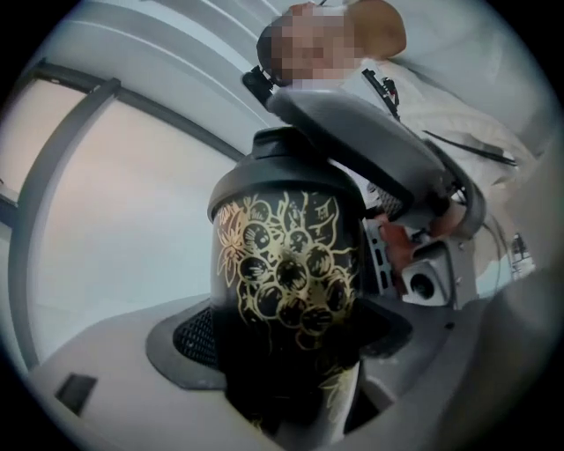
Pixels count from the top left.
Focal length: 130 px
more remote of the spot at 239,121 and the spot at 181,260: spot at 239,121
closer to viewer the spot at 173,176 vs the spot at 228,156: spot at 173,176
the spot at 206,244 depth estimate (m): 0.824
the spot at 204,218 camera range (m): 0.844
